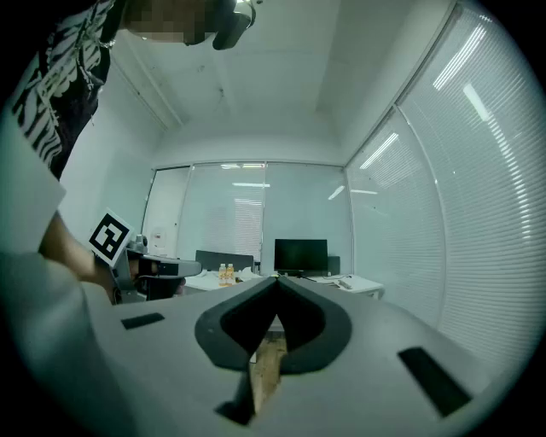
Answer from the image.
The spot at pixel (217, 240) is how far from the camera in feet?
5.5 ft.
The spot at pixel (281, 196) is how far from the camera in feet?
5.9 ft.
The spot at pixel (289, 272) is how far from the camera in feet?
5.0 ft.
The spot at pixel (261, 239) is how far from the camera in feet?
5.5 ft.
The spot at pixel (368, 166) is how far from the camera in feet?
4.4 ft.
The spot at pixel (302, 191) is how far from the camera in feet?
6.0 ft.
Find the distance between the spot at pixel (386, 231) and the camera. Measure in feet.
3.4 ft.
